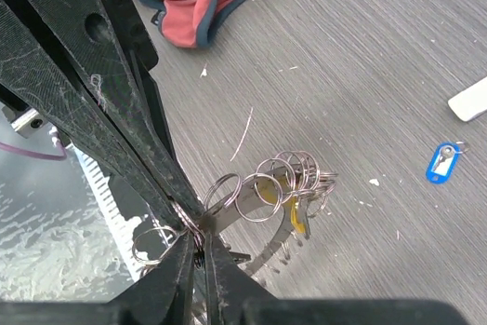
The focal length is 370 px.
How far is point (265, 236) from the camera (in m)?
0.452
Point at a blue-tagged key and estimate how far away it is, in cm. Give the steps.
Location: (441, 167)
Edge pixels: (432, 182), (453, 143)
Size in the image = sqrt((453 - 432)**2 + (182 - 143)**2) = 44 px
True size ~ 4.9 cm
Depth = focal length * true size / size in the image = 370 * 4.9 / 44 = 41.2 cm
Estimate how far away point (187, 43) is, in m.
0.513
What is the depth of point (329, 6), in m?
0.484
